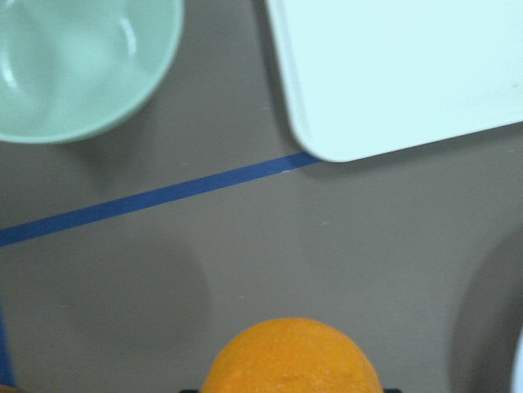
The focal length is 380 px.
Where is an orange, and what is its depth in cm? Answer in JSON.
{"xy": [289, 355], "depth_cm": 13.4}
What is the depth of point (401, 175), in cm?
27.9
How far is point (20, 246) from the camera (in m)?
0.232
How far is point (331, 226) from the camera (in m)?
0.267
